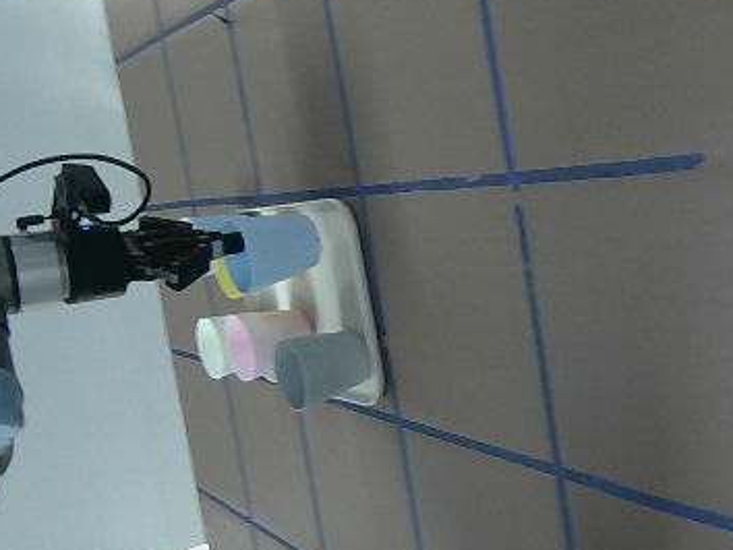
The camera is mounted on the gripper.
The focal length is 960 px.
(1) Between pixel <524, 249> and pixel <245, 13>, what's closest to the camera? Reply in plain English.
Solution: It's pixel <524, 249>.
